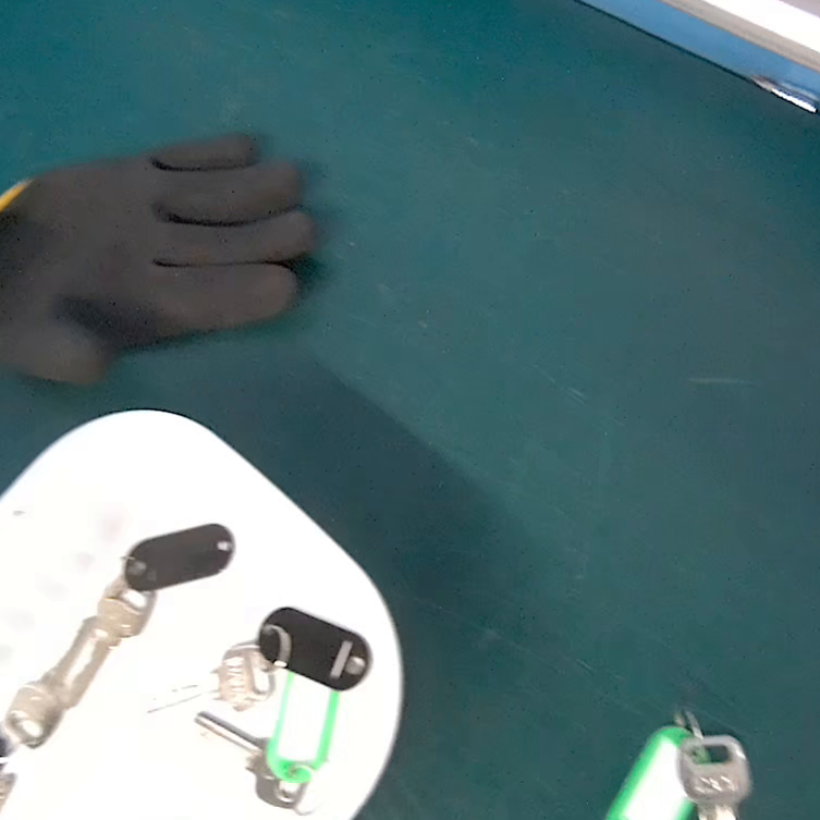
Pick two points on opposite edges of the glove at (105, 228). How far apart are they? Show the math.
Physical size ≈ 10.0 cm
Edges: (98, 162), (118, 352)
Size in pixels = √((118 − 98)² + (352 − 162)²) = 191 px
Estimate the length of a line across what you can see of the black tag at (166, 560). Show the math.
Physical size ≈ 4.7 cm
Edges: (123, 571), (233, 544)
Size in pixels = √((233 − 123)² + (571 − 544)²) = 113 px
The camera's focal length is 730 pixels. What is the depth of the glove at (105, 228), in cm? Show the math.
Depth = focal length × physical size ÷ size in pixels = 730 × 10.0 ÷ 191 = 38.2 cm
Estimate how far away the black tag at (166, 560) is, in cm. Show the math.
Depth = focal length × physical size ÷ size in pixels = 730 × 4.7 ÷ 113 = 30.4 cm
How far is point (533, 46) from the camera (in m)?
0.385
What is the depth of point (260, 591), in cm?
30.6
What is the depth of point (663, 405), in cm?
31.2
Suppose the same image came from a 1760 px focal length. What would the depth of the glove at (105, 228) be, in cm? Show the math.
Depth = focal length × physical size ÷ size in pixels = 1760 × 10.0 ÷ 191 = 92.1 cm
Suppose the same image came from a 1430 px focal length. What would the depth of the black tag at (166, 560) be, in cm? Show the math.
Depth = focal length × physical size ÷ size in pixels = 1430 × 4.7 ÷ 113 = 59.5 cm
